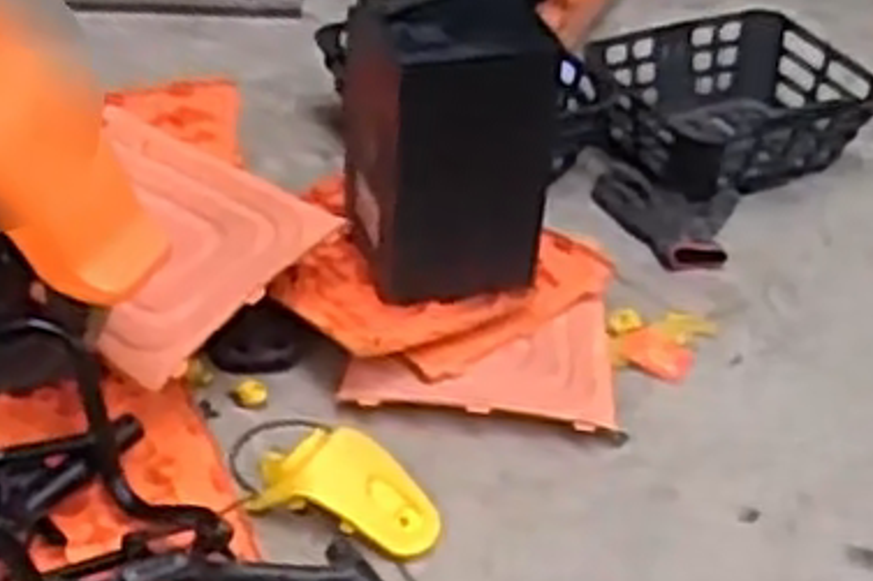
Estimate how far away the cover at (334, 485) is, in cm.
131.4
